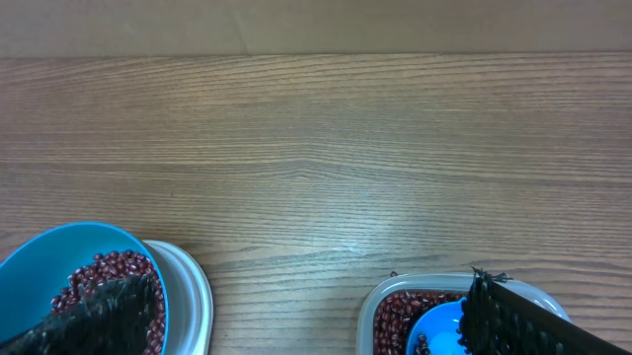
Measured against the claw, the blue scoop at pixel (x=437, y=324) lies right.
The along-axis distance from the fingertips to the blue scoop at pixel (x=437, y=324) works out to 4.6 inches.
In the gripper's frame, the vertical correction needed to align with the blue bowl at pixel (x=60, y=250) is 4.3 inches down.
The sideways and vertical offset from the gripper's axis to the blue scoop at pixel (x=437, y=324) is 4.0 inches to the right and 5.8 inches down.
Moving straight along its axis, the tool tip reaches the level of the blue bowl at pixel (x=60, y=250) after 6.2 inches.
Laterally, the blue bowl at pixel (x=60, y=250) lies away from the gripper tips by 9.0 inches to the left.
